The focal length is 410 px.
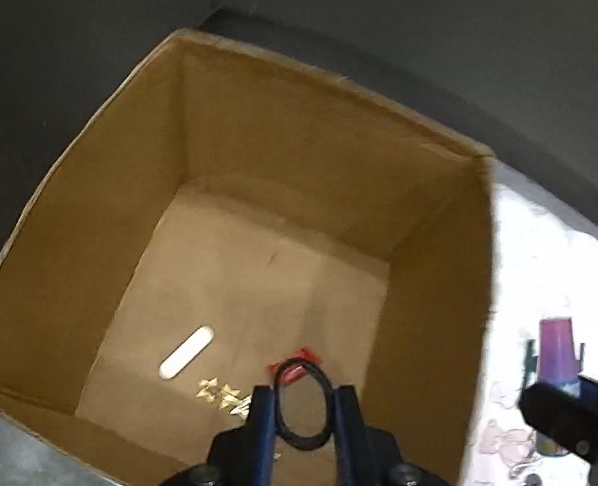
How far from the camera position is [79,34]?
28.0 centimetres

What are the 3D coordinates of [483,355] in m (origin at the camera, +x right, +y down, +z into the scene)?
(0.105, 0.061, 0.205)

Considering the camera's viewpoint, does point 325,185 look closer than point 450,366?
No

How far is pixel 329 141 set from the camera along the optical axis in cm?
34.5

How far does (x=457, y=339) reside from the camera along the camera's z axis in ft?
0.794

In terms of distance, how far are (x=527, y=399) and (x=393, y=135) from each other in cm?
23.7

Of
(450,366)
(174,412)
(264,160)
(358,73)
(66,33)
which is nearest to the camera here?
(450,366)

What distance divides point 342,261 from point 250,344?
13.9 cm

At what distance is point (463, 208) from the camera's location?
0.307m

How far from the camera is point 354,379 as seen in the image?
389 mm

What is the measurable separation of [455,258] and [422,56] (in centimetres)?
33.3

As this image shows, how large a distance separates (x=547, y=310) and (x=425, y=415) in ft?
1.258

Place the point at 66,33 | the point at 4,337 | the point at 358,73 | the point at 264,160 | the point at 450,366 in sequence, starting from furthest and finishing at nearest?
the point at 358,73
the point at 264,160
the point at 66,33
the point at 450,366
the point at 4,337

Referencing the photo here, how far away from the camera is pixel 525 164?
23.78 inches

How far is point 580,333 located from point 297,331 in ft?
1.463

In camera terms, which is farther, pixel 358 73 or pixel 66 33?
pixel 358 73

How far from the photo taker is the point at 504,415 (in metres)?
0.416

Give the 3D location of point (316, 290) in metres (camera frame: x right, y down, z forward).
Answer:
(0.019, 0.050, 0.427)

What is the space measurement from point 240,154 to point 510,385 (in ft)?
1.383

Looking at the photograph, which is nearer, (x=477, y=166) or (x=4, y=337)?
(x=4, y=337)

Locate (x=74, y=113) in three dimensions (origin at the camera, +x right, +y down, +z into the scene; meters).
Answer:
(-0.212, -0.130, 0.330)

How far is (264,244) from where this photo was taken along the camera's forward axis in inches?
17.31

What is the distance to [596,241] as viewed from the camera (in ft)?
1.886
